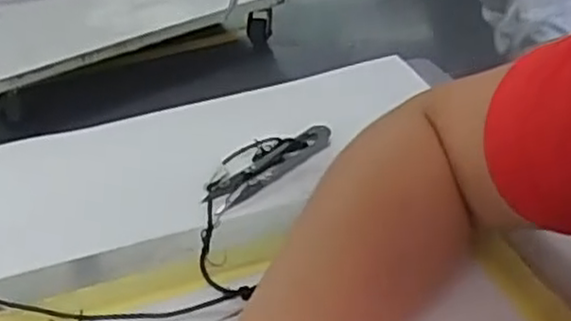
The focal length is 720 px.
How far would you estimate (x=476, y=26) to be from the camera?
4.065 feet

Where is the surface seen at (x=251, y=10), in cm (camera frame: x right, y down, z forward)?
(-10.4, -45.3, 217.4)

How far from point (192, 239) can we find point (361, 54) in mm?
2604

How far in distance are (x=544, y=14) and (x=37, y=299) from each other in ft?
3.167

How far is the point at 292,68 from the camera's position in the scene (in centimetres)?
258.0

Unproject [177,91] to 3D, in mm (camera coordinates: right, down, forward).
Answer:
(-343, -218, 2246)

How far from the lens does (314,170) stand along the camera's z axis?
0.465 m

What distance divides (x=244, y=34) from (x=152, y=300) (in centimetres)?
195.3

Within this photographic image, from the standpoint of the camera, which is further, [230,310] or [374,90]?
[374,90]

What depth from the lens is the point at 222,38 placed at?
2220 millimetres

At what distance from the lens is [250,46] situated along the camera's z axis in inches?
91.26

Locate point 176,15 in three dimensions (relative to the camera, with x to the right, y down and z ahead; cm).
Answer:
(-38.8, -51.1, 252.1)

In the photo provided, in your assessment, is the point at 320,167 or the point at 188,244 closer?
the point at 188,244

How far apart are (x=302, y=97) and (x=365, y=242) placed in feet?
0.781

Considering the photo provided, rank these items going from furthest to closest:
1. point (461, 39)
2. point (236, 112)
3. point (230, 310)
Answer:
point (461, 39) → point (236, 112) → point (230, 310)

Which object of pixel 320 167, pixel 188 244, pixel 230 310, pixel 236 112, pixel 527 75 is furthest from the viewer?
pixel 236 112

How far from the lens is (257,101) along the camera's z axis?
0.551m

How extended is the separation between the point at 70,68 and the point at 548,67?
6.023 feet

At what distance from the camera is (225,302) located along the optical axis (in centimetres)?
37.1

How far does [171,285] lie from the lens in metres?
0.384

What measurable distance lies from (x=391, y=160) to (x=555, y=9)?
86.9cm

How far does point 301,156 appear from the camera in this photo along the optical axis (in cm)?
47.1
